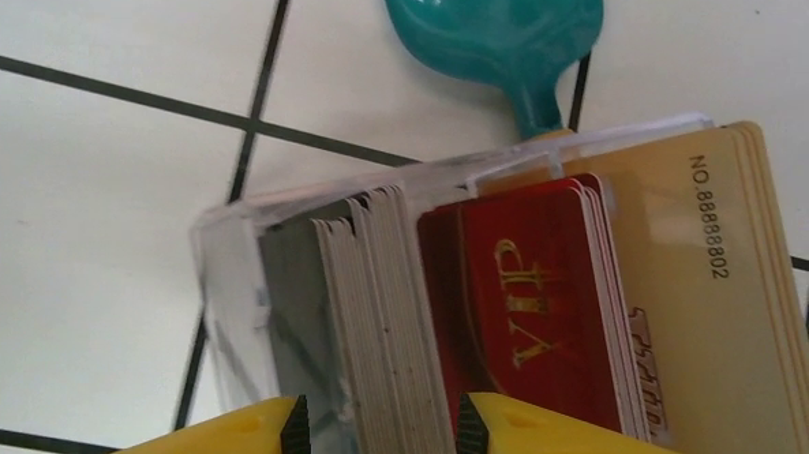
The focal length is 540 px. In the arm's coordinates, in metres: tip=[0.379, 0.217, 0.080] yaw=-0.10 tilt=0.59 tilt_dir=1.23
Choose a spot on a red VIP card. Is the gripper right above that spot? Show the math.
Red VIP card: at (523, 303)
Spot straight below the gripper: (375, 411)
Error right in the picture ≈ 0.032 m
Error up in the picture ≈ 0.019 m
Picture right, in the arm's axes = (cos(yaw), sin(yaw)) = (cos(-0.10), sin(-0.10)) = (0.995, -0.100)
Picture up, in the arm's axes = (-sin(yaw), cos(yaw)) = (0.100, 0.995)
Move = error right × picture right + error up × picture up = 0.032 × (0.995, -0.100) + 0.019 × (0.100, 0.995) = (0.034, 0.016) m
Goal = tip + move = (0.379, 0.217) + (0.034, 0.016) = (0.413, 0.233) m
Length of the move = √(0.034² + 0.016²) = 0.038 m
Lined up (within 0.02 m)? 0.038 ≥ 0.02, so no
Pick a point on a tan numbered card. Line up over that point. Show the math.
Tan numbered card: at (714, 303)
Spot straight below the gripper: (375, 411)
Error right in the picture ≈ 0.066 m
Error up in the picture ≈ 0.020 m
Picture right, in the arm's axes = (cos(yaw), sin(yaw)) = (cos(-0.10), sin(-0.10)) = (0.995, -0.100)
Picture up, in the arm's axes = (-sin(yaw), cos(yaw)) = (0.100, 0.995)
Move = error right × picture right + error up × picture up = 0.066 × (0.995, -0.100) + 0.020 × (0.100, 0.995) = (0.068, 0.013) m
Goal = tip + move = (0.379, 0.217) + (0.068, 0.013) = (0.447, 0.230) m
Length of the move = √(0.068² + 0.013²) = 0.069 m
Lined up before moving (within 0.02 m)? 0.069 ≥ 0.02, so no
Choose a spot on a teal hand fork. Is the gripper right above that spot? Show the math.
Teal hand fork: at (495, 3)
Spot straight below the gripper: (375, 411)
Error right in the picture ≈ 0.047 m
Error up in the picture ≈ 0.111 m
Picture right, in the arm's axes = (cos(yaw), sin(yaw)) = (cos(-0.10), sin(-0.10)) = (0.995, -0.100)
Picture up, in the arm's axes = (-sin(yaw), cos(yaw)) = (0.100, 0.995)
Move = error right × picture right + error up × picture up = 0.047 × (0.995, -0.100) + 0.111 × (0.100, 0.995) = (0.058, 0.106) m
Goal = tip + move = (0.379, 0.217) + (0.058, 0.106) = (0.437, 0.323) m
Length of the move = √(0.058² + 0.106²) = 0.121 m
Lined up (within 0.02 m)? 0.121 ≥ 0.02, so no
